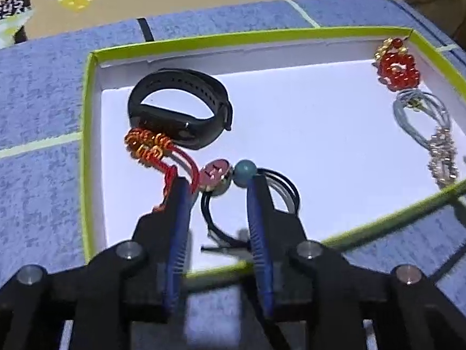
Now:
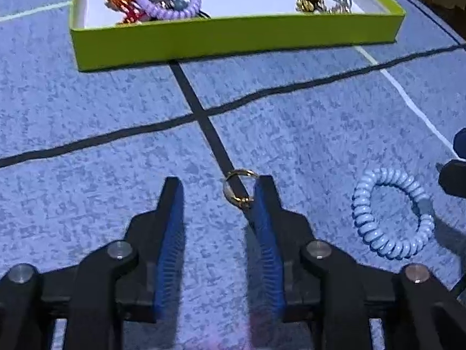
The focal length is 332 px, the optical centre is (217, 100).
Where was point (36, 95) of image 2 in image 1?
hidden
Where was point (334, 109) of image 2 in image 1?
hidden
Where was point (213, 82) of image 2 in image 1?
hidden
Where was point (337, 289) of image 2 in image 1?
on the gripper
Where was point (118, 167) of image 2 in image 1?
out of view
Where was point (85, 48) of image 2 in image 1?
hidden
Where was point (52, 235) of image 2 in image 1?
out of view
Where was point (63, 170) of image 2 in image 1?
out of view
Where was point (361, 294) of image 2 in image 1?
on the gripper
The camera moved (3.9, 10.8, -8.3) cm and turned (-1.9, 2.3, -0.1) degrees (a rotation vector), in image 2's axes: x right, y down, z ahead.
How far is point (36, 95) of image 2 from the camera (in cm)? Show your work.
Match in image 1: hidden, so can't triangulate
Depth by eye ≈ 19.4 cm
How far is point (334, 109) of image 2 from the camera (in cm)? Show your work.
Match in image 1: hidden, so can't triangulate
Depth by eye ≈ 20.7 cm
